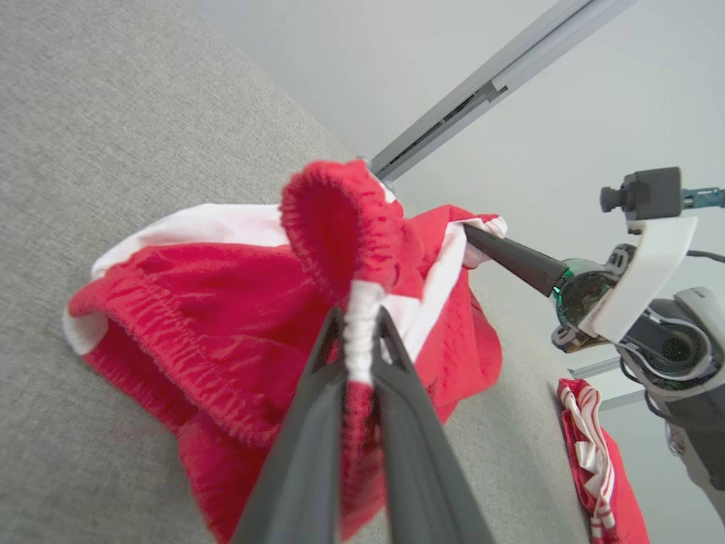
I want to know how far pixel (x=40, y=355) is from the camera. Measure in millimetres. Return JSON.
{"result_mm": 114}
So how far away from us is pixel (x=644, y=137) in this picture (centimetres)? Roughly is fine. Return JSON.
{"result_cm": 72}
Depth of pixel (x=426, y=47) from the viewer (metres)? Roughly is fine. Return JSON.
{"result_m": 0.64}
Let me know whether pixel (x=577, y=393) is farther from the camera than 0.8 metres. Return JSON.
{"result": false}
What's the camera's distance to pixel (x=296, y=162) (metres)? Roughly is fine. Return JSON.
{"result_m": 0.28}
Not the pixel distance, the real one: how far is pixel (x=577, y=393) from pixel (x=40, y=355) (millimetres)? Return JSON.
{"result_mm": 529}
